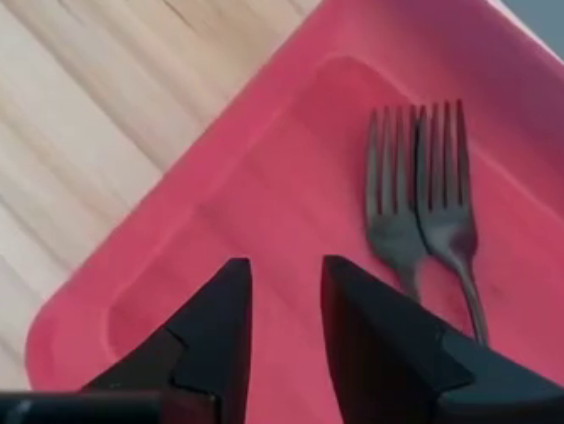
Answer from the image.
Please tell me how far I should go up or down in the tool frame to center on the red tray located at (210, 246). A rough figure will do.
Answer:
Down: 2 inches.
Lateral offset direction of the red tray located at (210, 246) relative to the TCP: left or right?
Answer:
Left.
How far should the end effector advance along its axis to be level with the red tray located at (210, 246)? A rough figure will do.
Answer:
4 inches.
